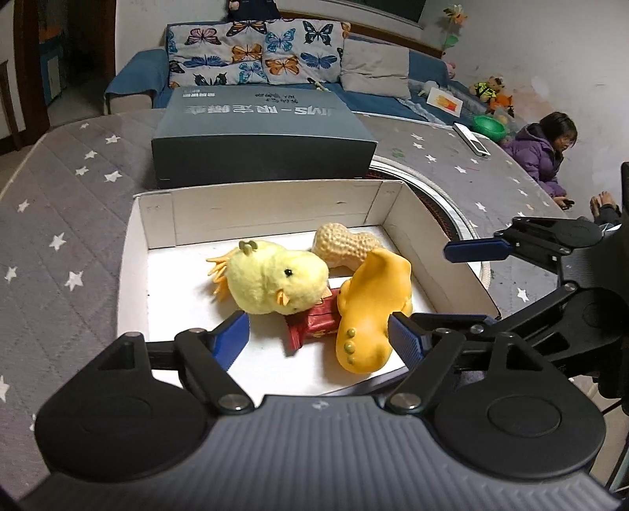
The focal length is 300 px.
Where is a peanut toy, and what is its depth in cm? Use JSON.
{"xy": [342, 246], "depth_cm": 25.4}
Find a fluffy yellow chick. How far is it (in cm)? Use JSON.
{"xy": [271, 279], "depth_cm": 19.6}
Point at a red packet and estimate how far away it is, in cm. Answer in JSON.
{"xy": [314, 326], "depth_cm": 21.4}
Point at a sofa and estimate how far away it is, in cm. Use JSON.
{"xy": [252, 50], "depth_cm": 146.6}
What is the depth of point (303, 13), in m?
1.83
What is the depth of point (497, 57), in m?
1.81
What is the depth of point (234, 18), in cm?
135.7
